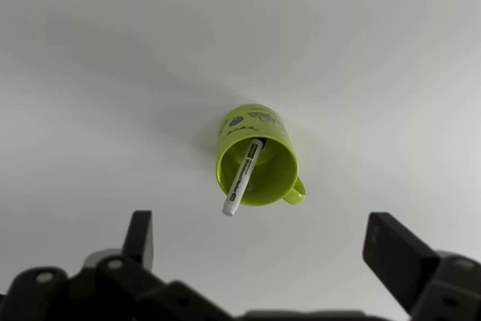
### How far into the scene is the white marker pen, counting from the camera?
The camera depth at the white marker pen is 0.413 m.

